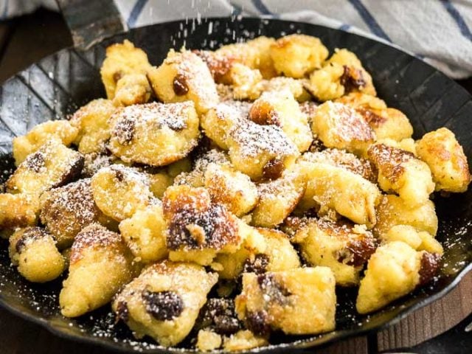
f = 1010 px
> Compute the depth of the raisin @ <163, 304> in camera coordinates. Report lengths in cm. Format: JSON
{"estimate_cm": 45.7}
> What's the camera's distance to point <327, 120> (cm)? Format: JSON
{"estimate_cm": 55.4}
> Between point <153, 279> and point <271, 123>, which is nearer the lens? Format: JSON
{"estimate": "point <153, 279>"}
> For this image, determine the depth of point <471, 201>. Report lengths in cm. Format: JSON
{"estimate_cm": 54.1}
